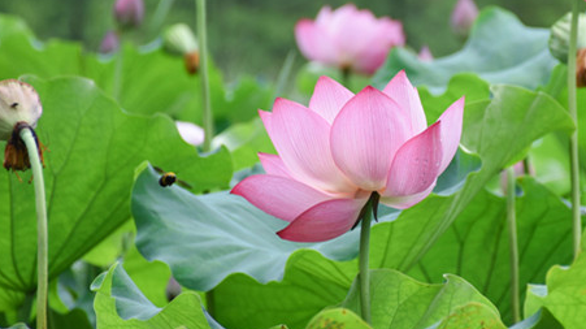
Does the width of the pink petal at pixel (368, 137) exceed 10 cm? Reply YES or NO.
NO.
How long is the lotus flower at pixel (350, 155) in reality? Tell me briefly.
close to 19 cm
Distance of the green stem at pixel (572, 112) relative to the lotus flower at pixel (350, 155)? Tell me briefly.
Somewhere around 32 cm.
